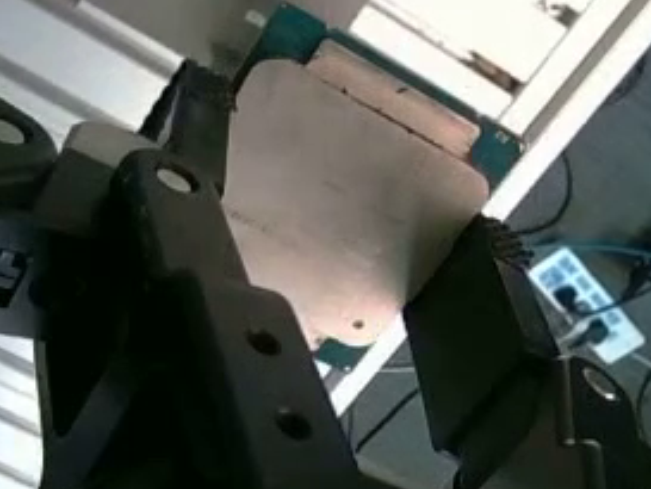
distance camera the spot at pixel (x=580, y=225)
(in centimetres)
143.7 centimetres.
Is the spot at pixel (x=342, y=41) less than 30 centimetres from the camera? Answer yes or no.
Yes
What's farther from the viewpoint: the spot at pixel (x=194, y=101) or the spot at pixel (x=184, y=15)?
The spot at pixel (x=184, y=15) lies farther out.
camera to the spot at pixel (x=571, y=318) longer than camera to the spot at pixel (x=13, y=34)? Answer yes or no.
Yes
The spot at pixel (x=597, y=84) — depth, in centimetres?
Roughly 44.8 centimetres.
